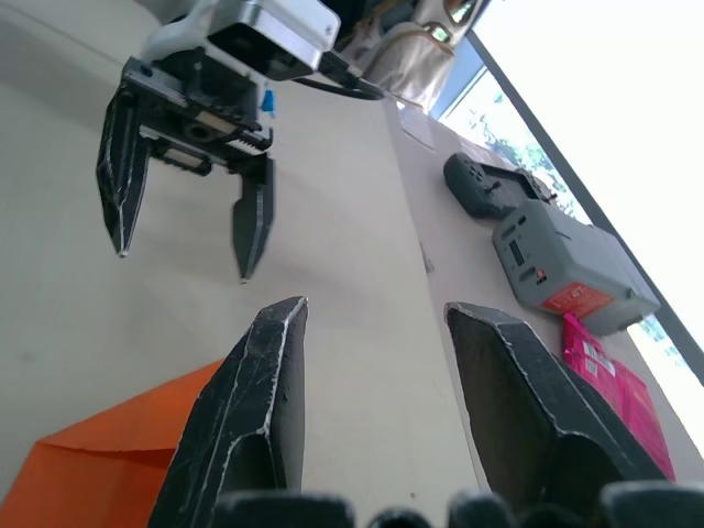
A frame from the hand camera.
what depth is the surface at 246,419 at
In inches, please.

Depth: 2.4 in.

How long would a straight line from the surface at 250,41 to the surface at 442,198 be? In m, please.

Best guess: 0.439 m.

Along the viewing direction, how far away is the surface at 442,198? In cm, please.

Depth: 59.3 cm.

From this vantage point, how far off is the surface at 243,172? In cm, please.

Approximately 25.4 cm.

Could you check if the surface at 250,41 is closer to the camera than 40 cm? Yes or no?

Yes.

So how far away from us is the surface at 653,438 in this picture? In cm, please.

About 48.9 cm from the camera.

